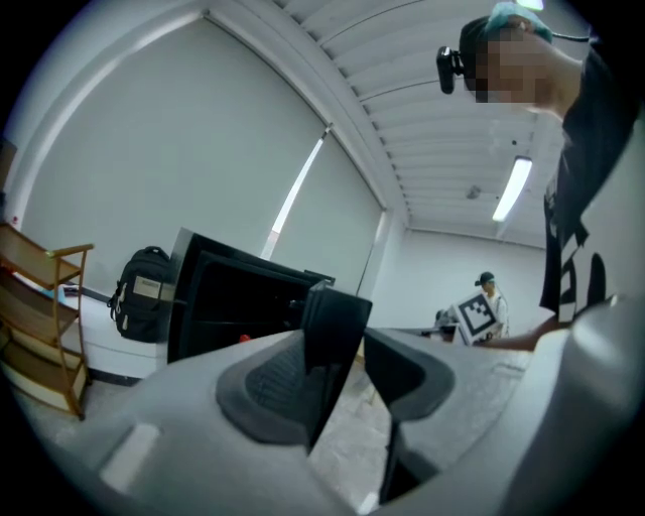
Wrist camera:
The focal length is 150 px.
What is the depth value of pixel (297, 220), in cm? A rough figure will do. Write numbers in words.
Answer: one hundred twenty-seven centimetres
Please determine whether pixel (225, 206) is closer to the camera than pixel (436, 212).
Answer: yes
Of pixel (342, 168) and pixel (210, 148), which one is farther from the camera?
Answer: pixel (342, 168)
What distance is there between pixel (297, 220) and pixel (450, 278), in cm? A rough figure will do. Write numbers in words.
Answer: two hundred ninety-nine centimetres
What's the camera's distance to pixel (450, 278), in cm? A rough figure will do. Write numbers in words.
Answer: two hundred forty-four centimetres
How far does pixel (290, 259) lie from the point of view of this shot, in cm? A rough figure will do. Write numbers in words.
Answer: one hundred twenty-nine centimetres
